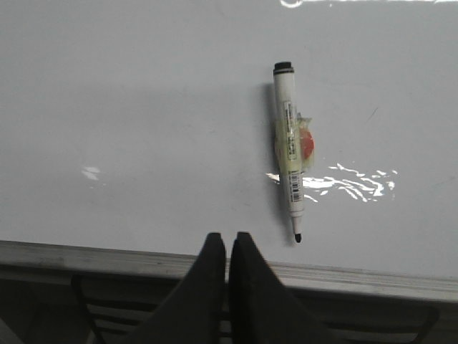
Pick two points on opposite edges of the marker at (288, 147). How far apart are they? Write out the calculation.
Physical size: about 12.5 cm
Endpoints: (284, 61), (293, 228)
Size in pixels = sqrt((293 - 284)^2 + (228 - 61)^2) = 167 px
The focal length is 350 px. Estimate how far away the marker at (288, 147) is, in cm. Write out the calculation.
Distance from the camera = focal length * physical size / size in pixels = 350 * 12.5 / 167 = 26.2 cm
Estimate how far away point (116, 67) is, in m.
0.286
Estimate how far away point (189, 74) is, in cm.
28.4
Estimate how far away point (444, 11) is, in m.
0.275
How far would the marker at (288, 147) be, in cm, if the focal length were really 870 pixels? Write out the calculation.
Distance from the camera = focal length * physical size / size in pixels = 870 * 12.5 / 167 = 65.1 cm
